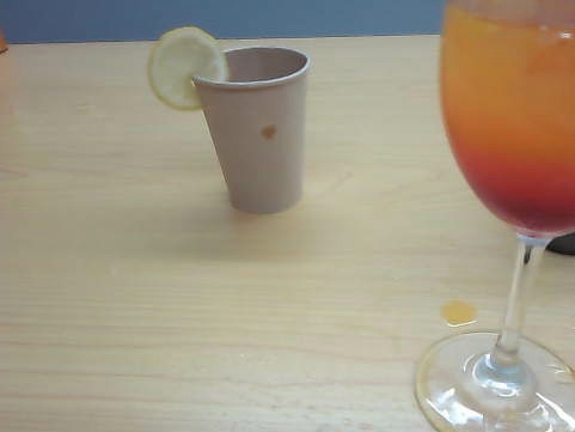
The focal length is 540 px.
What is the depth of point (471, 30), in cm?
14.1
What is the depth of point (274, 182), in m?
0.369
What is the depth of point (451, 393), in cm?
25.2
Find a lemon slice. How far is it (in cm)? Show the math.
Location: (187, 53)
Endpoints: (158, 96), (212, 37)
Size in pixels = sqrt((212 - 158)^2 + (96 - 37)^2) = 80 px
Actual size ≈ 4.8 cm
Distance from the camera = focal length * actual size / size in pixels = 540 * 4.8 / 80 = 32.4 cm
